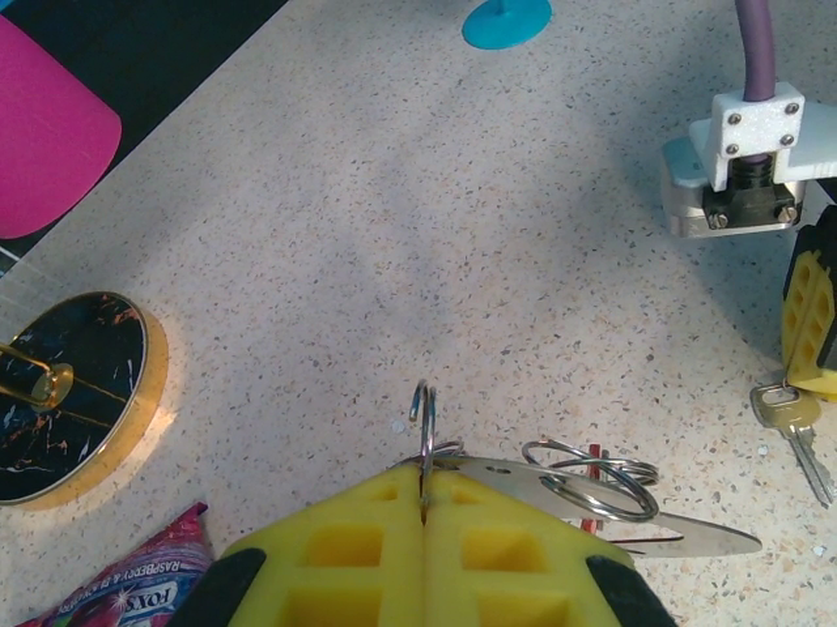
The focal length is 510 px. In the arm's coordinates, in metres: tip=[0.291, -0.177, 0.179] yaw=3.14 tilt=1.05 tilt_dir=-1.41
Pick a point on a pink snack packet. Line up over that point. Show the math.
Pink snack packet: pixel (132, 581)
Spot straight below the gripper: (530, 575)
Error right in the picture ≈ -0.195 m
Error up in the picture ≈ -0.003 m
Picture right, in the arm's axes = (cos(yaw), sin(yaw)) = (cos(3.14), sin(3.14)) = (-1.000, 0.002)
Picture up, in the arm's axes = (-sin(yaw), cos(yaw)) = (-0.002, -1.000)
Move = error right · picture right + error up · picture up = -0.195 · (-1.000, 0.002) + (-0.003) · (-0.002, -1.000) = (0.195, 0.003) m
Goal = tip + move = (0.291, -0.177) + (0.195, 0.003) = (0.486, -0.174) m
Distance to move = √(0.195² + 0.003²) = 0.195 m
Already lined up (within 0.02 m)? 0.195 ≥ 0.02, so no
